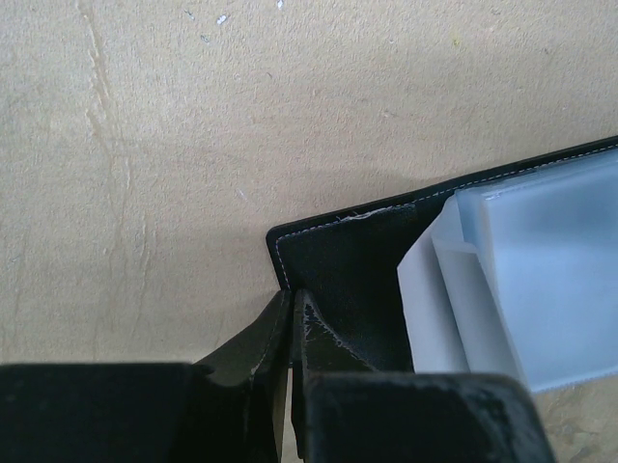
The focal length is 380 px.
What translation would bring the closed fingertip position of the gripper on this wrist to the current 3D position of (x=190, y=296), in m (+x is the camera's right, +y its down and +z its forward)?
(-0.041, 0.000, 0.001)

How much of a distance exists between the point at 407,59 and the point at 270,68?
0.158 feet

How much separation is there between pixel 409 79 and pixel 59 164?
0.127 meters

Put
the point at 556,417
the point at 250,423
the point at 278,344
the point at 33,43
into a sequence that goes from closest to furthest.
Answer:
the point at 250,423, the point at 278,344, the point at 33,43, the point at 556,417

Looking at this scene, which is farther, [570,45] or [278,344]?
[570,45]

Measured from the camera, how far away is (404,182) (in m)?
0.145

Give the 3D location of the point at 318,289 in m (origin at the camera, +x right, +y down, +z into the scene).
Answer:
(0.002, 0.022, 0.152)

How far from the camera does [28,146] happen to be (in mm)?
127

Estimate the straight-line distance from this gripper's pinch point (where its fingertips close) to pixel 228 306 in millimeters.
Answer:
27

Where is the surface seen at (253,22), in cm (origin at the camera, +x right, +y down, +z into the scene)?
(-2.0, -7.0, 12.4)

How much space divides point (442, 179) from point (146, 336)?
0.440ft

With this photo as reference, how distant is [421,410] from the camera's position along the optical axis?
0.101 ft

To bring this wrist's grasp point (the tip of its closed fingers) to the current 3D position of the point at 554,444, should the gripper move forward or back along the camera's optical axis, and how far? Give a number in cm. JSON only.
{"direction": "forward", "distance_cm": 4.6}

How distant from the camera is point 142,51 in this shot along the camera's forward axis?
0.402 feet

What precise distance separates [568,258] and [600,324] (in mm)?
35

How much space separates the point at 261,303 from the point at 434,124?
0.097 metres

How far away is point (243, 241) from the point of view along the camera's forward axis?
0.145 m

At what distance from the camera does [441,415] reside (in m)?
0.030

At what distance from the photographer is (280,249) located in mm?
146

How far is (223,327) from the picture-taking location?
154mm

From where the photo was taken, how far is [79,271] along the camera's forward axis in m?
0.141

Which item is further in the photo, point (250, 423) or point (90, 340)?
point (90, 340)

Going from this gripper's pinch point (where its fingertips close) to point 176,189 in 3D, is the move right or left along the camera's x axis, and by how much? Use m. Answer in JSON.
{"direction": "left", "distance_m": 0.042}

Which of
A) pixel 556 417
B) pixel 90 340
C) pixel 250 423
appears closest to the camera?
pixel 250 423

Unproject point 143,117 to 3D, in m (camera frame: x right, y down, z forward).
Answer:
(-0.059, -0.041, 0.128)

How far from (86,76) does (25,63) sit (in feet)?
0.060
